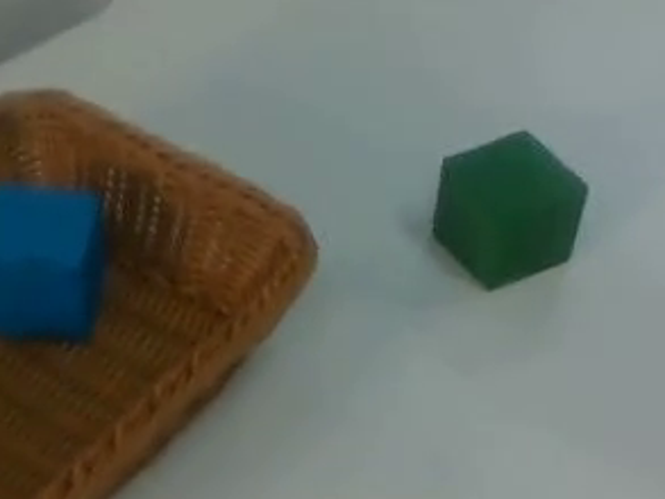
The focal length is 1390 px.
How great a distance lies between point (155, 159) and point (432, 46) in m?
0.246

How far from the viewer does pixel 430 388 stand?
62.7 cm

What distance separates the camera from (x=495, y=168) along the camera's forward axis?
2.184 ft

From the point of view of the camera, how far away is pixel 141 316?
63.4cm

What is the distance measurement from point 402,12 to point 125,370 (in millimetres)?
338

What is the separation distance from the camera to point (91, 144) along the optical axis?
2.132 ft

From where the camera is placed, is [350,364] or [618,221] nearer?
[350,364]

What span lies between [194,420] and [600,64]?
1.143 feet

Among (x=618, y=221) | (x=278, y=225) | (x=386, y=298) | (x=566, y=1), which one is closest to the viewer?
(x=278, y=225)

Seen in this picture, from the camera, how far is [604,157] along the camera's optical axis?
75.5 centimetres

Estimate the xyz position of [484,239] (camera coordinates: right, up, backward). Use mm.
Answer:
(70, 5, -656)

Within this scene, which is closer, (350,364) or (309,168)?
(350,364)

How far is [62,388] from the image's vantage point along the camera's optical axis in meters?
0.600

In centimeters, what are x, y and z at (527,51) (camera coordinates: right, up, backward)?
(11.2, 11.4, -82.5)

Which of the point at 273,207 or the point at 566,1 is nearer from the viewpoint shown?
the point at 273,207

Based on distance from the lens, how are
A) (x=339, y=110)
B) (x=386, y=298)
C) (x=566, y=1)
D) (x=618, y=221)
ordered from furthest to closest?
(x=566, y=1), (x=339, y=110), (x=618, y=221), (x=386, y=298)

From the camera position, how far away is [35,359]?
2.009ft

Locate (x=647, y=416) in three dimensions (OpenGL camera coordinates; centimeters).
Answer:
(13.7, -7.3, -62.2)

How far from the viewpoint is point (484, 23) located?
2.766ft

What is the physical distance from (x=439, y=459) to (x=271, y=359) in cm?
9.2

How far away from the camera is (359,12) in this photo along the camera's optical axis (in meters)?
0.849

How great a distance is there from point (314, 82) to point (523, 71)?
11.9 centimetres

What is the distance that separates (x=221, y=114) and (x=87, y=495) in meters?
0.313
